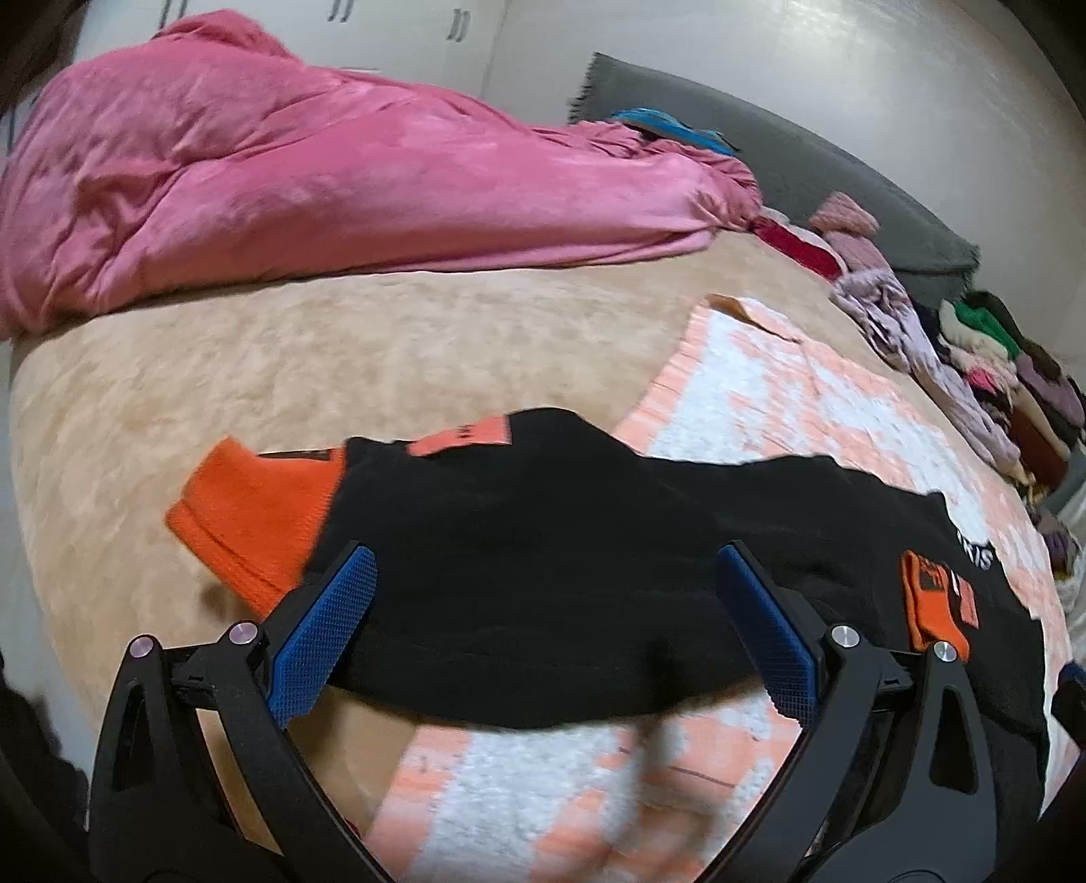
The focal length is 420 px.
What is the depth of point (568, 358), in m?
0.282
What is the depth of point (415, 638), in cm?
11.1
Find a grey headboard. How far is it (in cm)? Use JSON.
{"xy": [797, 167], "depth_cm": 133.8}
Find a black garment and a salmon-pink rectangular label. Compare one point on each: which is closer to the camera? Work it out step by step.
Black garment: at (544, 583), depth ≈ 14.3 cm
Salmon-pink rectangular label: at (492, 430), depth ≈ 16.8 cm
Depths: 14.3 < 16.8
Closer: black garment
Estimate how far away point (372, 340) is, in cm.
24.9
